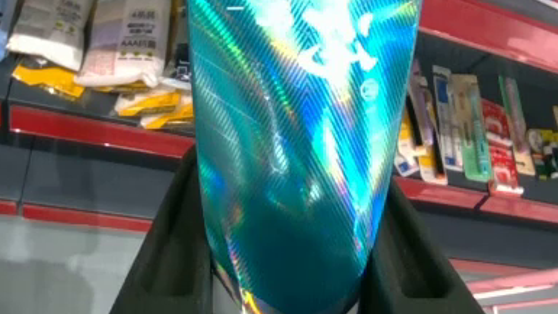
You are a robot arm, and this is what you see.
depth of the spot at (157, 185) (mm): 1109
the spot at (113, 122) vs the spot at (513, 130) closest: spot at (113, 122)
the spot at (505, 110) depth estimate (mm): 1087
